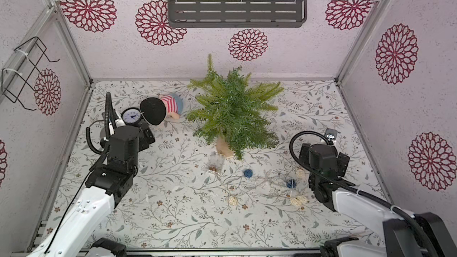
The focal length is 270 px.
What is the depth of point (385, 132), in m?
0.99
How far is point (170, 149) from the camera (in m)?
1.01
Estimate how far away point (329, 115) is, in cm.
111.5
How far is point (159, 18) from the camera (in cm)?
104.3
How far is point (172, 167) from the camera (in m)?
0.97
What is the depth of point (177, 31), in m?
1.09
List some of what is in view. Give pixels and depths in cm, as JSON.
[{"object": "small green christmas tree", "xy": [234, 110], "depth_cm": 75.8}]
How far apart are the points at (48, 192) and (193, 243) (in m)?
0.55
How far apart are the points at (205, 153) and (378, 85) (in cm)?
71.1
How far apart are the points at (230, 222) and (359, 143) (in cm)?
59.0
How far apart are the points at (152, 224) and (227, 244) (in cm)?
23.8
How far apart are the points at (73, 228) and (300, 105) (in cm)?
96.4
